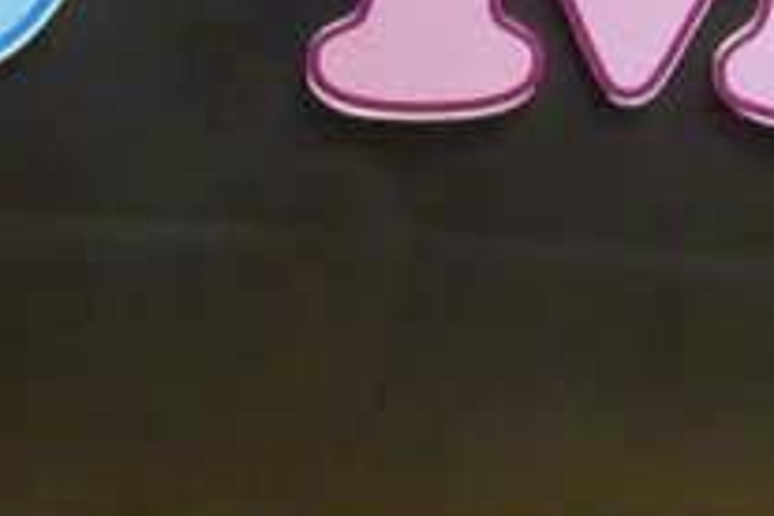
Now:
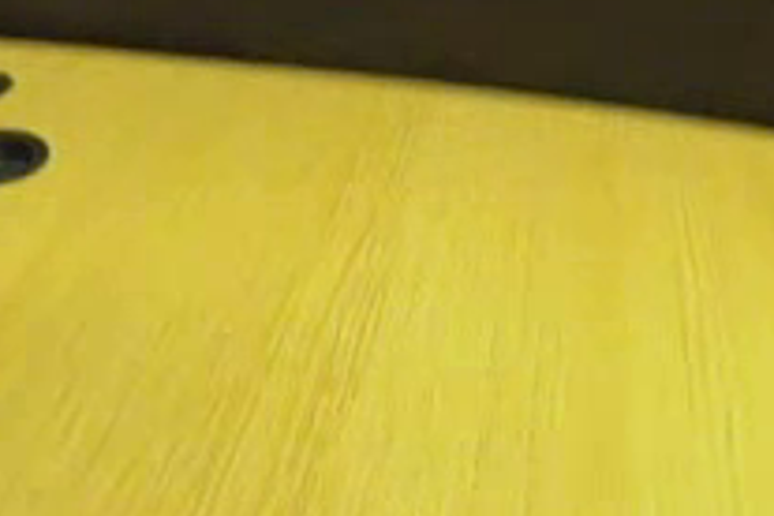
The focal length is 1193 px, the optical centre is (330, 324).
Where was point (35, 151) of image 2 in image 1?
out of view
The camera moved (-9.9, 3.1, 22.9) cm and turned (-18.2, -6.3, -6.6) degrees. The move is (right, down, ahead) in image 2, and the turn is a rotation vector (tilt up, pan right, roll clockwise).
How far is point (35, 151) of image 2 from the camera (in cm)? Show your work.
Match in image 1: out of view, so can't triangulate
Depth ≈ 47.7 cm
